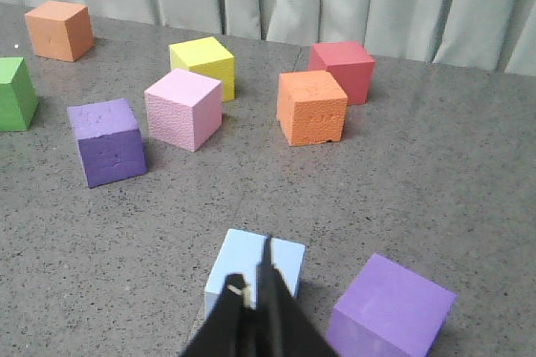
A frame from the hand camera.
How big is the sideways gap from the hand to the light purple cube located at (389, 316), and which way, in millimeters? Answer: 87 mm right
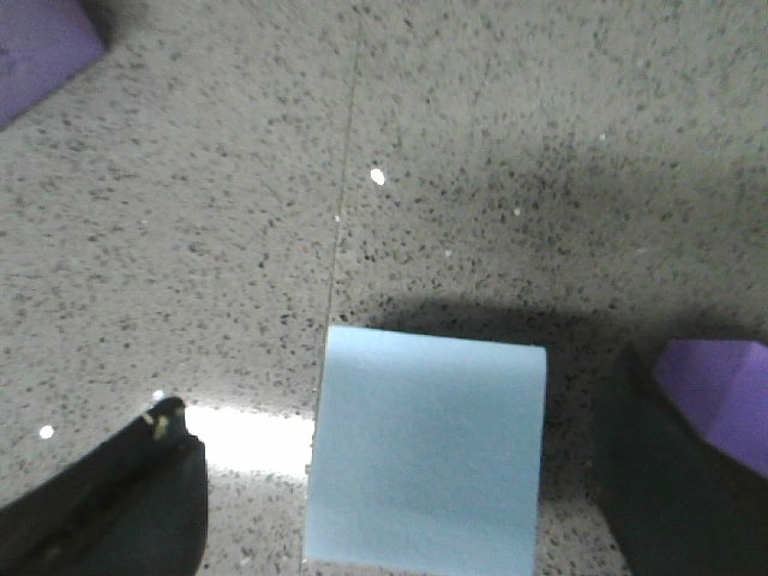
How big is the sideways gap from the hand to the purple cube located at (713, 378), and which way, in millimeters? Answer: 83 mm right
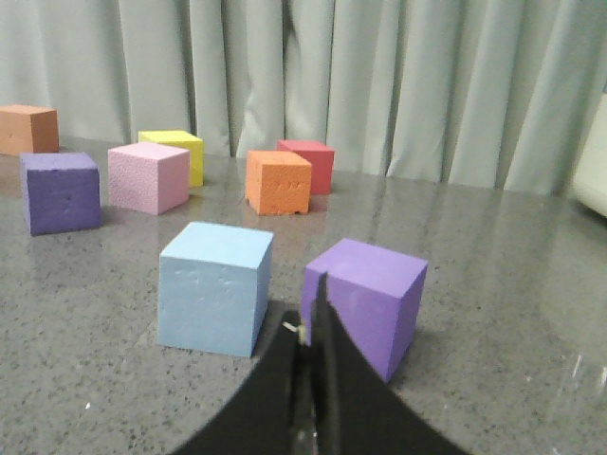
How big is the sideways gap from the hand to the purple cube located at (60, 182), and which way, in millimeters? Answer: 218 mm left
